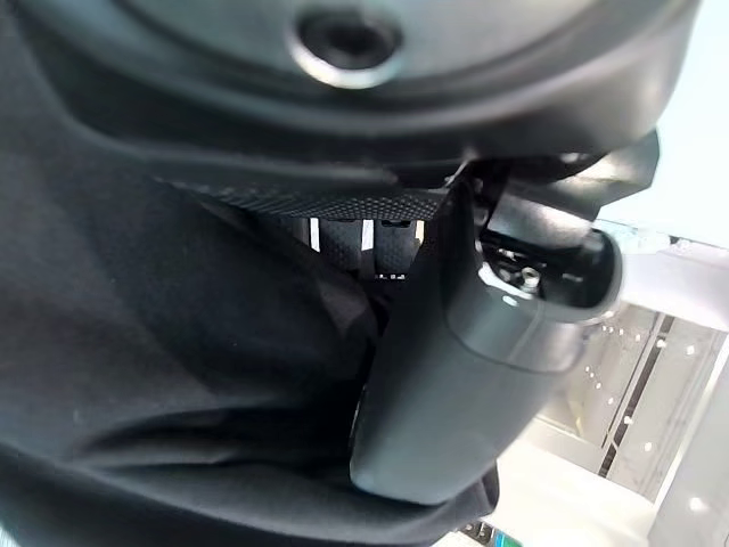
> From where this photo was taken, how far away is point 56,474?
8.7 cm.
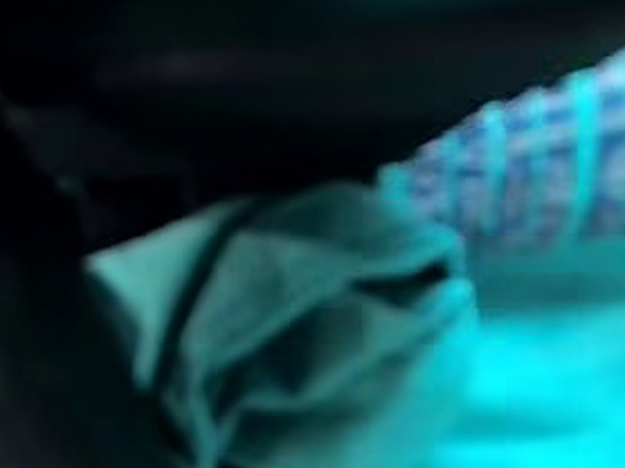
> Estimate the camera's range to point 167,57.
7.1 cm.
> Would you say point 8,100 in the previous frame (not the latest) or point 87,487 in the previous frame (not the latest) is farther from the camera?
Point 87,487 in the previous frame (not the latest).
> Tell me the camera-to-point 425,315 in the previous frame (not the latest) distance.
8.4 cm.
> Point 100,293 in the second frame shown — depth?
8.6 cm.
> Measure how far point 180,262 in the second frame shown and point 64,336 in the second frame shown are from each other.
4.1 cm.
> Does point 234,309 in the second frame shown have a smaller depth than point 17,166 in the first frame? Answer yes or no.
No.
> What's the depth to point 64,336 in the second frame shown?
7.5 cm.
